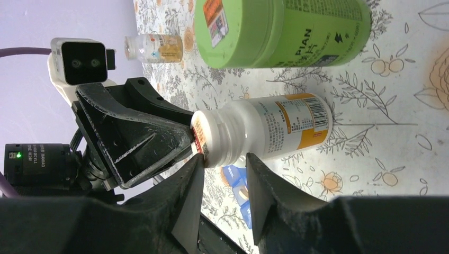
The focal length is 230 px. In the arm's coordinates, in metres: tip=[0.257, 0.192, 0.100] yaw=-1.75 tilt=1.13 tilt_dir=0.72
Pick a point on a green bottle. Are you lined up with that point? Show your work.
Green bottle: at (256, 34)
Where the gripper would land if it went straight down: (225, 157)
Error right in the picture ≈ 0.029 m
Error up in the picture ≈ 0.072 m
Picture right, in the arm's axes = (cos(yaw), sin(yaw)) = (cos(-1.75), sin(-1.75)) = (-0.178, -0.984)
Picture up, in the arm's axes = (-sin(yaw), cos(yaw)) = (0.984, -0.178)
Move = error right × picture right + error up × picture up = 0.029 × (-0.178, -0.984) + 0.072 × (0.984, -0.178) = (0.066, -0.041) m
New position = tip + move = (0.257, 0.192) + (0.066, -0.041) = (0.323, 0.151) m
Distance to move = √(0.066² + (-0.041)²) = 0.078 m
Lined up (within 0.02 m)? 0.078 ≥ 0.02, so no
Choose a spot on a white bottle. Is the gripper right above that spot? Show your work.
White bottle: at (268, 126)
Where the gripper would land if it went straight down: (225, 157)
Error right in the picture ≈ 0.007 m
Error up in the picture ≈ 0.019 m
Picture right, in the arm's axes = (cos(yaw), sin(yaw)) = (cos(-1.75), sin(-1.75)) = (-0.178, -0.984)
Picture up, in the arm's axes = (-sin(yaw), cos(yaw)) = (0.984, -0.178)
Move = error right × picture right + error up × picture up = 0.007 × (-0.178, -0.984) + 0.019 × (0.984, -0.178) = (0.017, -0.010) m
New position = tip + move = (0.257, 0.192) + (0.017, -0.010) = (0.274, 0.182) m
Distance to move = √(0.017² + (-0.010)²) = 0.01972 m
Lined up (within 0.02 m)? 0.01972 < 0.02, so yes
